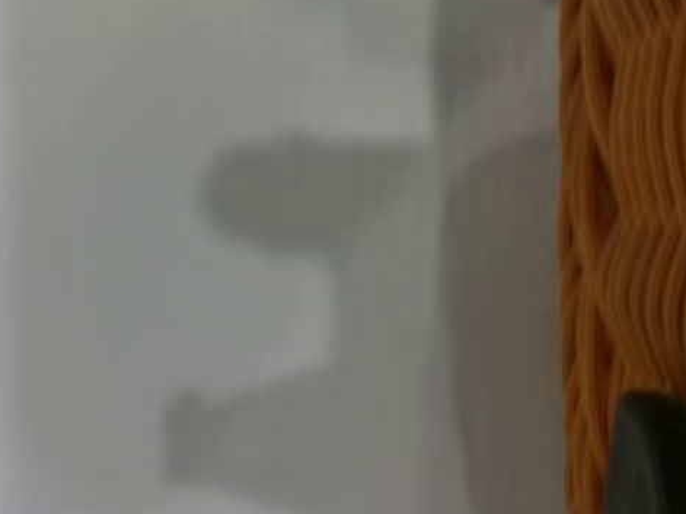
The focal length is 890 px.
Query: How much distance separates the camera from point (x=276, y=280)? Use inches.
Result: approx. 10 in
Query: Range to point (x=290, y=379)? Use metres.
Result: approx. 0.25 m
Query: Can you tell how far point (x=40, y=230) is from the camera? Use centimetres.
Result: approx. 25 cm
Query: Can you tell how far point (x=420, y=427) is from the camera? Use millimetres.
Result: approx. 254 mm
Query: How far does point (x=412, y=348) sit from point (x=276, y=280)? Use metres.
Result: approx. 0.04 m
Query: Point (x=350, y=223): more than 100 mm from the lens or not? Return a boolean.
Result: true
